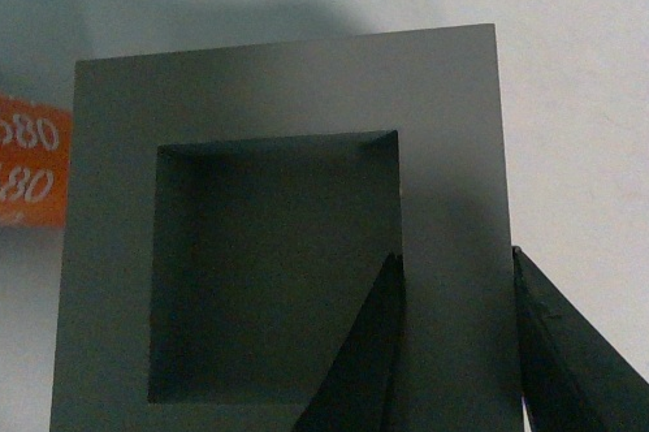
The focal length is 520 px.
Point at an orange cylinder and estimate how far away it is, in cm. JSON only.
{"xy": [22, 137], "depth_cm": 16.1}
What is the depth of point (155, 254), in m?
0.099
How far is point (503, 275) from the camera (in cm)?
9.0
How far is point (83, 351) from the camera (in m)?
0.096
